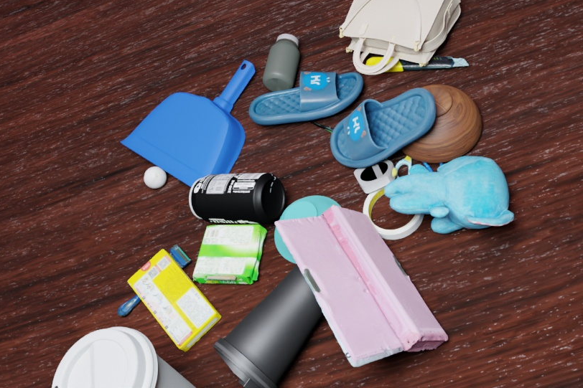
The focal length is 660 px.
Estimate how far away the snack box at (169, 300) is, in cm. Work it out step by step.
Endpoints: (143, 265), (203, 335)
Physical size ≈ 14.4 cm
Apparent size = √((203 − 143)² + (335 − 265)²) = 92 px
Distance from the camera = focal length × physical size / apparent size = 660 × 14.4 / 92 = 103.3 cm
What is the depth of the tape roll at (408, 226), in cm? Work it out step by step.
Endpoints: (365, 199), (414, 232)
Physical size ≈ 9.2 cm
Apparent size = √((414 − 365)² + (232 − 199)²) = 59 px
Distance from the camera = focal length × physical size / apparent size = 660 × 9.2 / 59 = 102.9 cm
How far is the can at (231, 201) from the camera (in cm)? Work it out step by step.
Endpoints: (188, 198), (286, 198)
Physical size ≈ 15.9 cm
Apparent size = 286 − 188 = 98 px
Distance from the camera = focal length × physical size / apparent size = 660 × 15.9 / 98 = 107.1 cm
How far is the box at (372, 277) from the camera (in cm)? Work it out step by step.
Endpoints: (329, 207), (408, 351)
Physical size ≈ 22.2 cm
Apparent size = √((408 − 329)² + (351 − 207)²) = 164 px
Distance from the camera = focal length × physical size / apparent size = 660 × 22.2 / 164 = 89.3 cm
